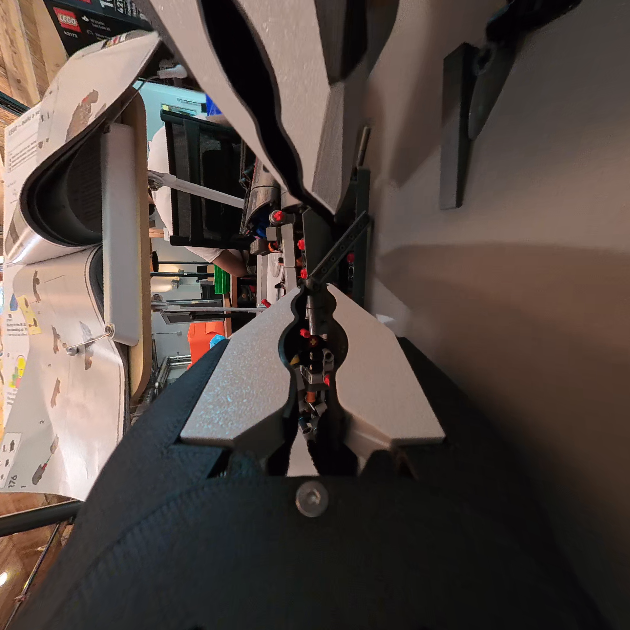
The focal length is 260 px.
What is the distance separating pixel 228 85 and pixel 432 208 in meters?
0.086

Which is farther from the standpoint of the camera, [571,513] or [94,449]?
[94,449]

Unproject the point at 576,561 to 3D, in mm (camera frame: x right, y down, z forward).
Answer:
(68, 64, 68)

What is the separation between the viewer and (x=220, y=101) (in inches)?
3.72

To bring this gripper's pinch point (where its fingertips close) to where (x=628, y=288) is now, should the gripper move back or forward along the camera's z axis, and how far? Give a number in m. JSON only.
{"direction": "back", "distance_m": 0.093}

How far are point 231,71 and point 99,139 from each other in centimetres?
25.3

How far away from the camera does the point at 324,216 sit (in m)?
0.144

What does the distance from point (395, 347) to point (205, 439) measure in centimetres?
6.3

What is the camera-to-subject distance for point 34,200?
20.6 centimetres

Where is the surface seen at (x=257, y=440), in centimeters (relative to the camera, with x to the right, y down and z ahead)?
(-1.5, 3.1, 6.6)

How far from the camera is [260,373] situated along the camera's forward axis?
0.264ft

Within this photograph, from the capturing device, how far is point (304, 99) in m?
0.074

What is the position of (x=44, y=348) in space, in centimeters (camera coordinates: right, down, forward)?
(-32.6, 4.0, 31.8)

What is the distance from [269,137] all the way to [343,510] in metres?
0.117

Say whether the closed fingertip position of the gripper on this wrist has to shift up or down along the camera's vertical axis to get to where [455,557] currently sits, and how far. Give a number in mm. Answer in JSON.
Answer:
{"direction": "down", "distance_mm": 54}

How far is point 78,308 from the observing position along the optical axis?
0.854 ft

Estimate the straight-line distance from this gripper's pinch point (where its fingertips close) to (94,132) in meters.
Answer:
0.266

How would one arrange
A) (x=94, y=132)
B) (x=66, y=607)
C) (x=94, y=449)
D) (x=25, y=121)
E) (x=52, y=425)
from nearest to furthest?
(x=66, y=607)
(x=94, y=132)
(x=94, y=449)
(x=52, y=425)
(x=25, y=121)

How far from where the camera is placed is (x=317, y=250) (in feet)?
0.488

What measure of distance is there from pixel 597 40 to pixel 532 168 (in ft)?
0.087

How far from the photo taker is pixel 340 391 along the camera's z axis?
0.075 metres

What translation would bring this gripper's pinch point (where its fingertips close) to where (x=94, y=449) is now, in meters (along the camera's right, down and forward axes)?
(-0.219, 0.149, 0.111)

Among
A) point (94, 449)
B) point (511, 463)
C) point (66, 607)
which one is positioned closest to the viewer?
point (66, 607)

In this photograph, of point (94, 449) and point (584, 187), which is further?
point (94, 449)

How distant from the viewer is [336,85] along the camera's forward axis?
6.7 centimetres

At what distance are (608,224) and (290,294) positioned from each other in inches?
3.95

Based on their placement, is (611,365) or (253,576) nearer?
(253,576)
